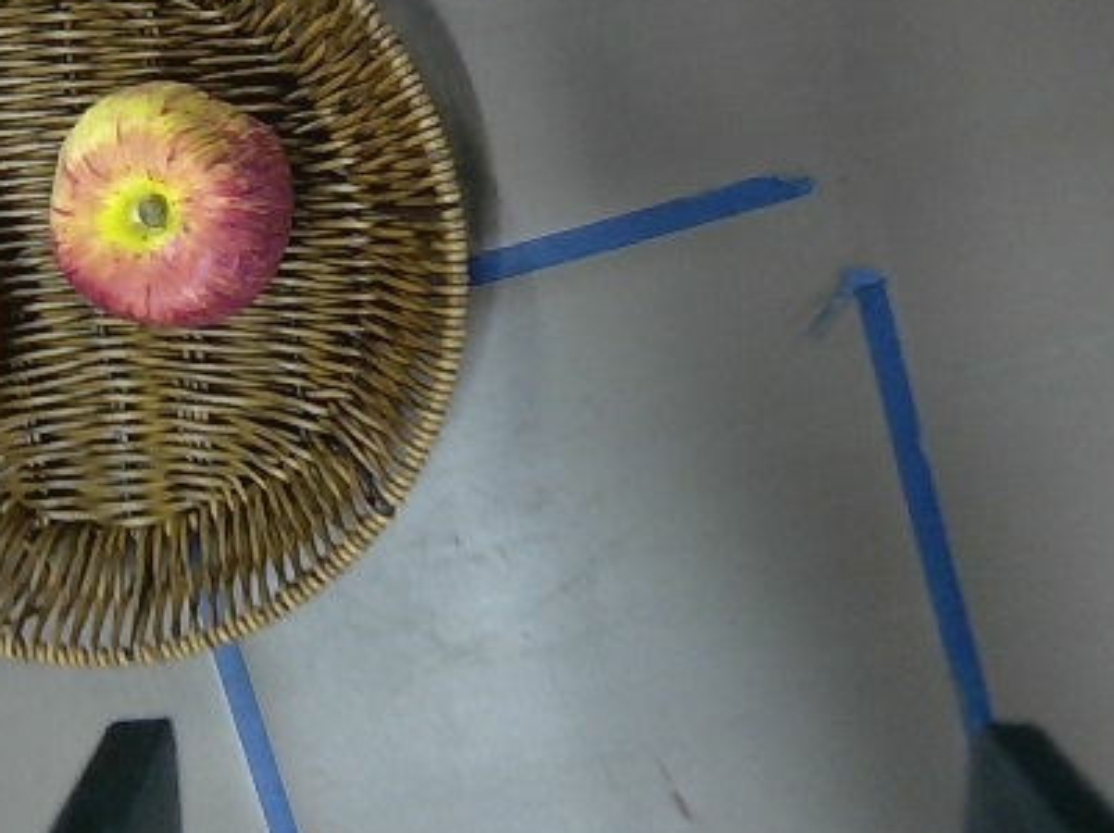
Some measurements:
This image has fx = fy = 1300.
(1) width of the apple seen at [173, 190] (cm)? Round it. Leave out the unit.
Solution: 7
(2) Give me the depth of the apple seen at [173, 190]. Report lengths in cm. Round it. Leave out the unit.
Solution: 36
